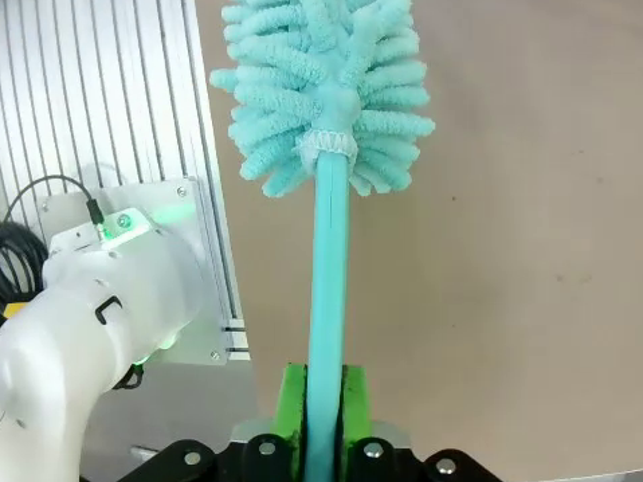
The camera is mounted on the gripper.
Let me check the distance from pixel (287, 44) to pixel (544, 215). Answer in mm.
The distance is about 254 mm.
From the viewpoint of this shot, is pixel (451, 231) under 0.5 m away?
Yep.
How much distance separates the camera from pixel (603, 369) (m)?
Estimated at 0.353 m.
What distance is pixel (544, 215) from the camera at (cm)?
32.9 cm or so.
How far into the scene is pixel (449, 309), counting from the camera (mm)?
373 mm.
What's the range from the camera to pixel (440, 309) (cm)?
The depth is 37.5 cm.
